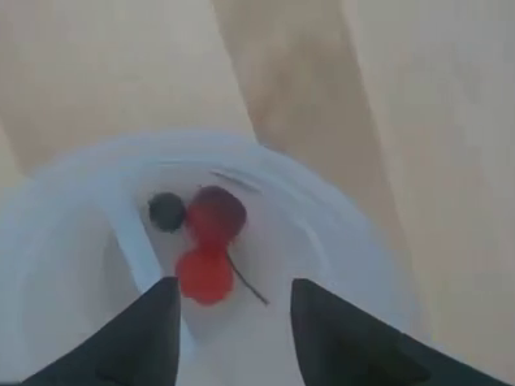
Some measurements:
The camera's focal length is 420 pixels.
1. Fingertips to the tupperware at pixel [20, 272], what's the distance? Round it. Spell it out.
Four inches.
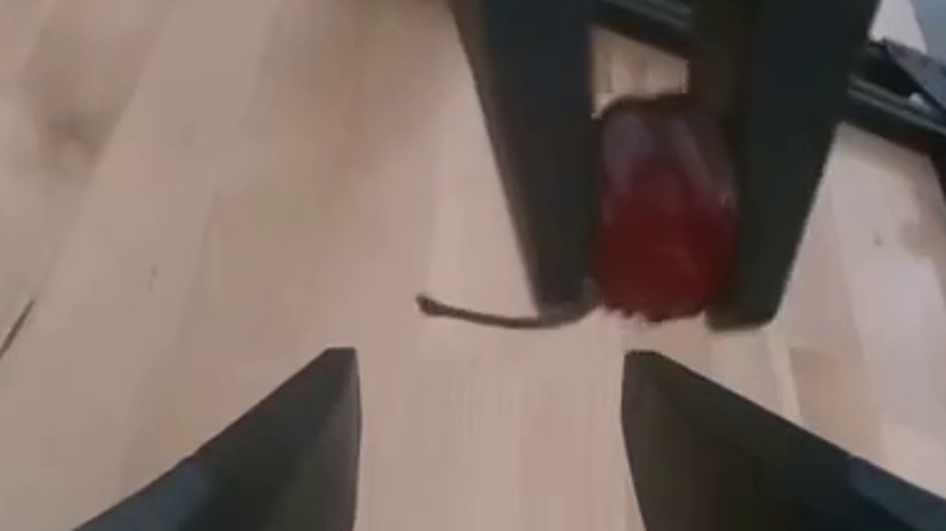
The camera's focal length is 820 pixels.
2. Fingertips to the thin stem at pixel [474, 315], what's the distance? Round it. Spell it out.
Nine inches.
